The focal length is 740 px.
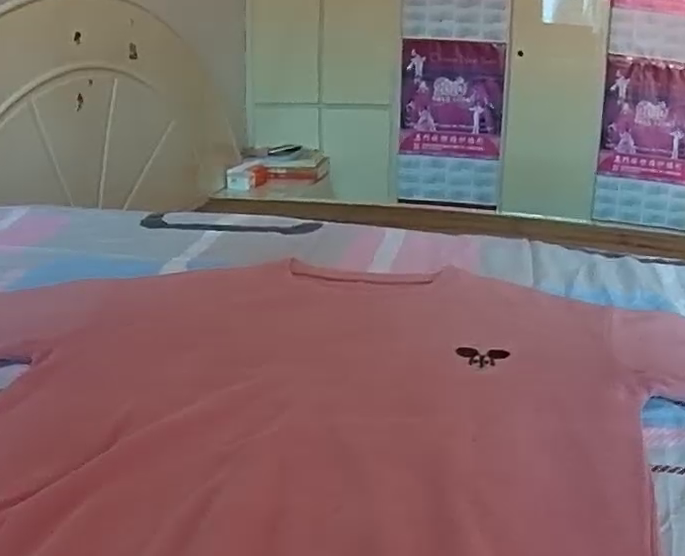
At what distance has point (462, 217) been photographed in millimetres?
2223

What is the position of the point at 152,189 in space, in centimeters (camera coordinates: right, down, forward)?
(-55.2, -26.8, 211.8)

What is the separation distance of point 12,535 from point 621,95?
2.579 metres

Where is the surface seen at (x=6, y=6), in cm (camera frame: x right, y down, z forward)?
(-72.1, -60.1, 140.9)

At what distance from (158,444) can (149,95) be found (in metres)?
1.758

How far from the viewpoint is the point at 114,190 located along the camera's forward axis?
191.4cm

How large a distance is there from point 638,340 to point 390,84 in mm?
2249

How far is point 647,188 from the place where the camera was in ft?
8.533

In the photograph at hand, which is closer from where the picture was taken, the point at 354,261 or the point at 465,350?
the point at 465,350

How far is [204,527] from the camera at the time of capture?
383 millimetres

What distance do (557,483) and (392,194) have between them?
8.102ft

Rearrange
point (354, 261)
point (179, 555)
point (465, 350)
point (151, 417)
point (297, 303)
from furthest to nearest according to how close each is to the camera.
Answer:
point (354, 261) > point (297, 303) > point (465, 350) > point (151, 417) > point (179, 555)

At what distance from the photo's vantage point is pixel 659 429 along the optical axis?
467 millimetres

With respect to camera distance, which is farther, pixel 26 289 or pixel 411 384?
pixel 26 289

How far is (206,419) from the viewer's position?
49.4 cm

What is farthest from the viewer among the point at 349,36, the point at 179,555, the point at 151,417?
the point at 349,36

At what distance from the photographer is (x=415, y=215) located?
2270 mm

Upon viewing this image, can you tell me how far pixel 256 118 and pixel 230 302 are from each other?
7.417 feet

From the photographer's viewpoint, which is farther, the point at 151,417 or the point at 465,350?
the point at 465,350

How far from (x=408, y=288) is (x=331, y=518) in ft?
1.194

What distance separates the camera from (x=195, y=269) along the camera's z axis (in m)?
0.796

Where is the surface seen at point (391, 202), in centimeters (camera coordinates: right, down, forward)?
(18.3, -29.0, 284.7)

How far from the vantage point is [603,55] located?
2495mm
